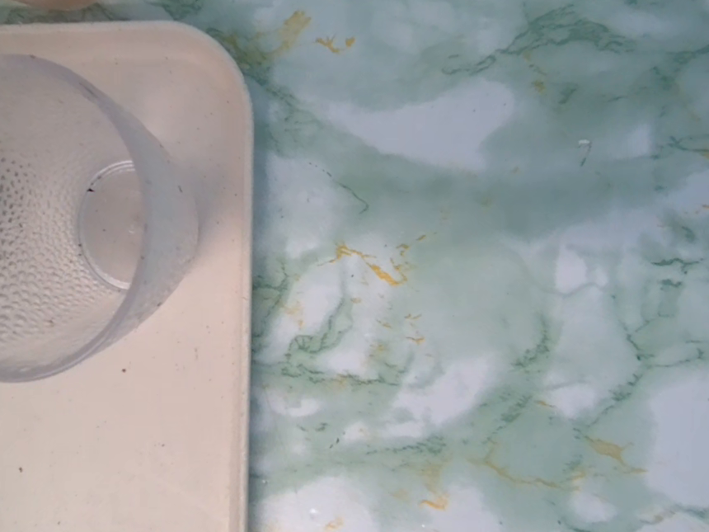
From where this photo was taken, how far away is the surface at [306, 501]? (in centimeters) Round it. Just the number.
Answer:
21
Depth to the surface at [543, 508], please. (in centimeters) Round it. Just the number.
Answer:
21
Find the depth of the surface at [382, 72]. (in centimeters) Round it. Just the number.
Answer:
20
